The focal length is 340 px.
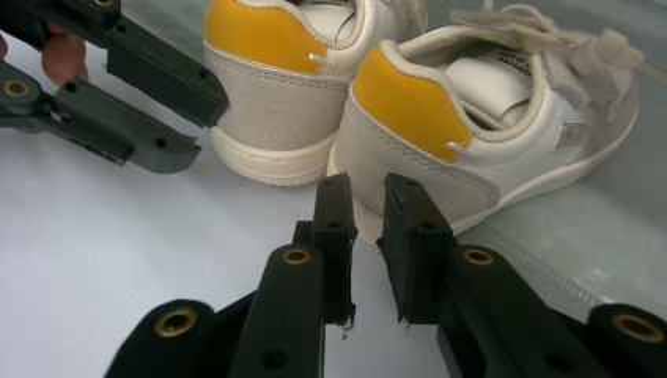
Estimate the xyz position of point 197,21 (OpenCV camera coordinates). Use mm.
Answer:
(-92, -114, 232)

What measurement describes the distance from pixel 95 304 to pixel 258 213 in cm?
7.5

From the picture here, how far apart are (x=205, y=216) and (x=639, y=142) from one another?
219 mm

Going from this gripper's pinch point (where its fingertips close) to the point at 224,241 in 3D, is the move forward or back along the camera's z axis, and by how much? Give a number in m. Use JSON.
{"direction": "forward", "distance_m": 0.039}

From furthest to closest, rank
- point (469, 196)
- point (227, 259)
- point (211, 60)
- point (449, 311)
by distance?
point (227, 259), point (211, 60), point (469, 196), point (449, 311)

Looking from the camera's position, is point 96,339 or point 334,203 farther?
point 96,339

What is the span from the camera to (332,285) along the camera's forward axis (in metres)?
0.074

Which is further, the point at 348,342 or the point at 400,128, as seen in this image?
the point at 348,342

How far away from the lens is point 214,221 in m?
0.157

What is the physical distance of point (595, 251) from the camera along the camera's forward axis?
5.67 inches

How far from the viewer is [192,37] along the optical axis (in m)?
0.223

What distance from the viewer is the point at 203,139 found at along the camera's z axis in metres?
0.182

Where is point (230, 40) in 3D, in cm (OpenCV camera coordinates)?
(-3.5, -5.1, 11.7)

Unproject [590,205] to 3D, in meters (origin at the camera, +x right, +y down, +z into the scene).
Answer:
(0.118, 0.008, 0.155)

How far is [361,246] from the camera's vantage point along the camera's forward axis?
0.475 ft

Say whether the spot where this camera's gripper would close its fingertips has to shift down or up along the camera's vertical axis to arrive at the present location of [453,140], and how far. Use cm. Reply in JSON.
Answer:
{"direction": "up", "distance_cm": 1.8}

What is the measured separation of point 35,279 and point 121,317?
44 millimetres

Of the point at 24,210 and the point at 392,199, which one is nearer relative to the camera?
the point at 392,199

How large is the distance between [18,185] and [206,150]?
92mm

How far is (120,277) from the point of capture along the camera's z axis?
0.472 ft

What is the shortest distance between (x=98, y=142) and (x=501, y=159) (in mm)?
116

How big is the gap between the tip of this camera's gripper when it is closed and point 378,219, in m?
0.009

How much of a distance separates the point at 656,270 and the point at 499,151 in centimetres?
11.4

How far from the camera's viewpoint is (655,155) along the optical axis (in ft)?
0.555

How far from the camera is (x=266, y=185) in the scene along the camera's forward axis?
6.56 inches

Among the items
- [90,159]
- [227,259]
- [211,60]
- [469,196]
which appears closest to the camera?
[469,196]

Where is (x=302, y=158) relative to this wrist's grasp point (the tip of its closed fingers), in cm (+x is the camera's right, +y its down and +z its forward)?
(-2.2, -2.0, 3.6)
